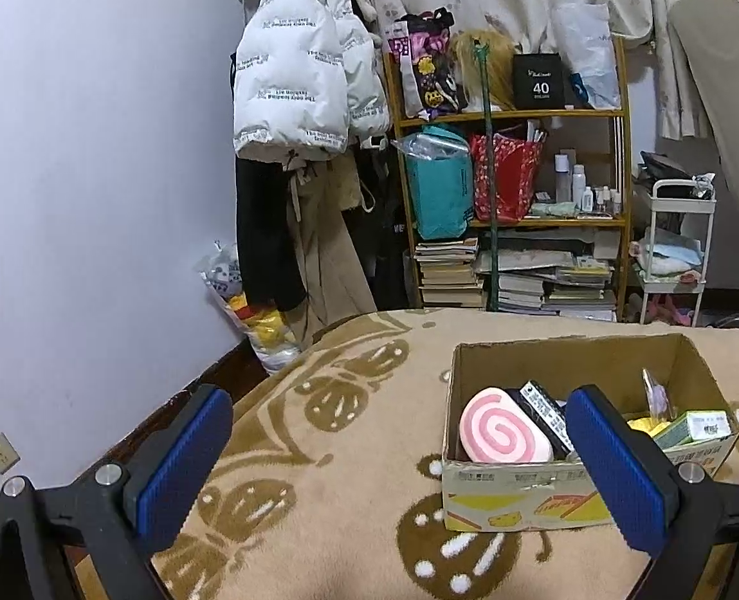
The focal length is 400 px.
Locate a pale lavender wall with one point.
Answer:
[52, 110]

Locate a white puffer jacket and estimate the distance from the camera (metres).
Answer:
[301, 66], 0.801 metres

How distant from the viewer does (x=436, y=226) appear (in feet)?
3.788

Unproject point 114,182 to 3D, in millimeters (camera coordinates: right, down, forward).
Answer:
(-728, -313, 920)

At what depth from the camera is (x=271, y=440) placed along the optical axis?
1.514ft

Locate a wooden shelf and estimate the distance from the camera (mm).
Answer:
(508, 114), 970 mm

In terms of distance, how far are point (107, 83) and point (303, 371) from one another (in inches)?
39.07

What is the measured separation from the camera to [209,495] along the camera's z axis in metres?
0.379

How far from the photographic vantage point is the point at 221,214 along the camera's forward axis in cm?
125.2

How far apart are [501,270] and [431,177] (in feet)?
1.193

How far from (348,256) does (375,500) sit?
0.941 metres

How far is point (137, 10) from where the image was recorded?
82.0 cm

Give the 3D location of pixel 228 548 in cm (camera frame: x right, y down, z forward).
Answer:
(-14.2, 24.4, 31.7)

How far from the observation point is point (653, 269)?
86.4cm

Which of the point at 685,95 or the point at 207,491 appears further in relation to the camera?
the point at 685,95

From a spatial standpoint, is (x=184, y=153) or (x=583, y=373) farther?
(x=184, y=153)

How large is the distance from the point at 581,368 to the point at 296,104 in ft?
2.568

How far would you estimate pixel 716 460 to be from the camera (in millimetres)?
207

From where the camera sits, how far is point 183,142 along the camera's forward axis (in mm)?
1090

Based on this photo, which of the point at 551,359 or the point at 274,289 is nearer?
the point at 551,359
